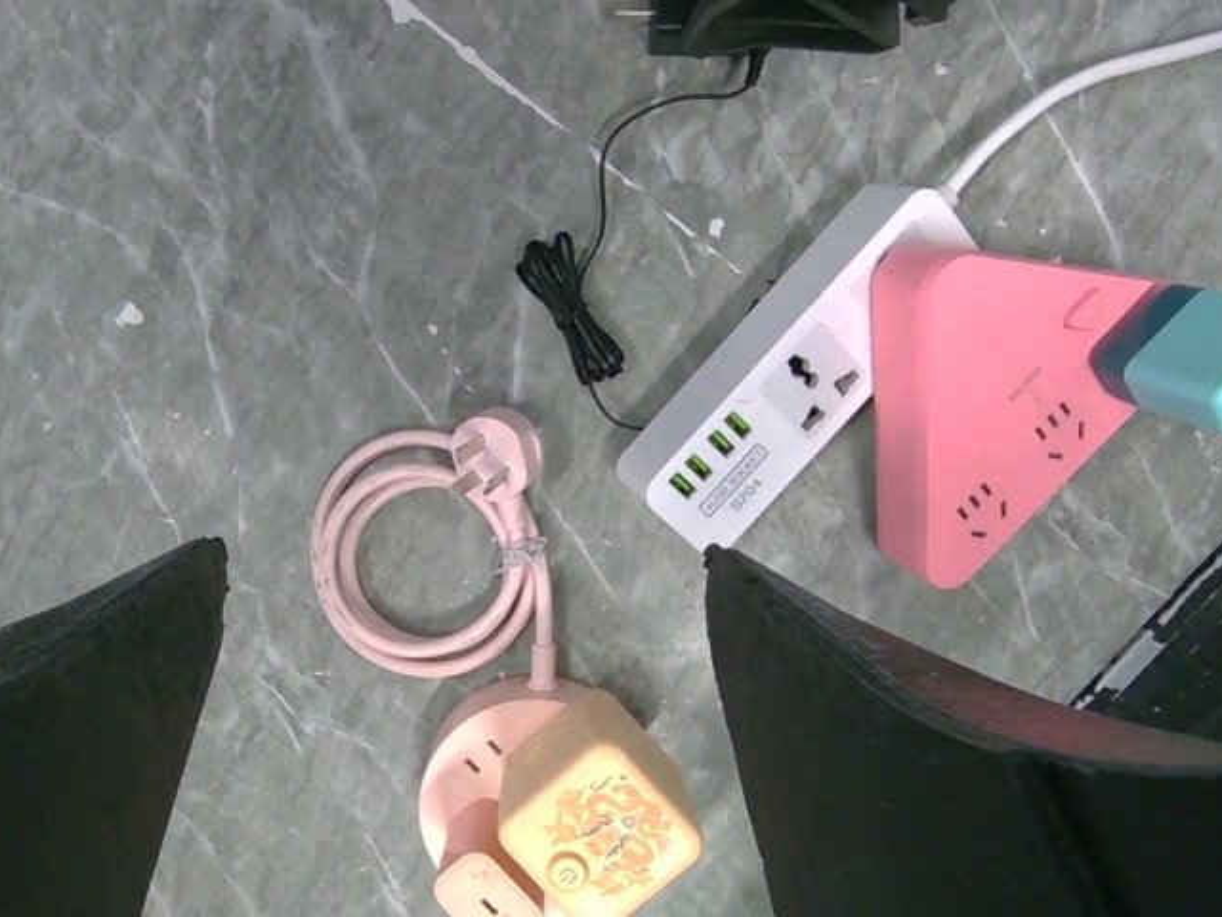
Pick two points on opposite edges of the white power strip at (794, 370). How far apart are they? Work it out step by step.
Physical size ≈ 15.8 cm
Edge pixels: (662, 517), (948, 201)
Size in the image = √((948 − 662)² + (517 − 201)²) = 426 px
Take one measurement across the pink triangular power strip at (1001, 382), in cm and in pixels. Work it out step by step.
Physical size ≈ 12.3 cm
Edge pixels: (972, 573), (1021, 259)
Size in the image = √((1021 − 972)² + (573 − 259)²) = 318 px
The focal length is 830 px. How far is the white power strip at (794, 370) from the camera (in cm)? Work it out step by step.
Distance from the camera = focal length × physical size ÷ size in the image = 830 × 15.8 ÷ 426 = 30.8 cm
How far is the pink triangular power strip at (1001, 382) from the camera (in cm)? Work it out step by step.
Distance from the camera = focal length × physical size ÷ size in the image = 830 × 12.3 ÷ 318 = 32.1 cm
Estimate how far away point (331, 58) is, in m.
0.351
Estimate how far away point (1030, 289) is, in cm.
29.0
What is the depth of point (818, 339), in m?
0.312
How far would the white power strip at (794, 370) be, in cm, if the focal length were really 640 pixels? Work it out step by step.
Distance from the camera = focal length × physical size ÷ size in the image = 640 × 15.8 ÷ 426 = 23.7 cm
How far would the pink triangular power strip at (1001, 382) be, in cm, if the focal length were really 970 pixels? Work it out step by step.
Distance from the camera = focal length × physical size ÷ size in the image = 970 × 12.3 ÷ 318 = 37.5 cm
